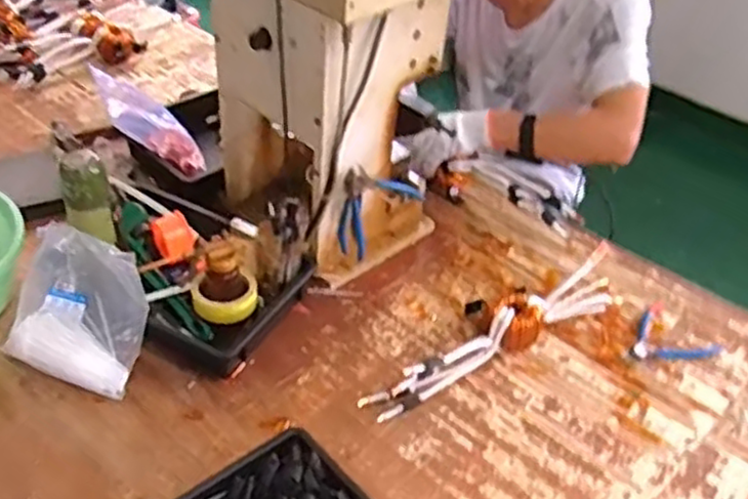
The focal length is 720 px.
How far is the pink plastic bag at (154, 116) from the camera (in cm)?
130.1
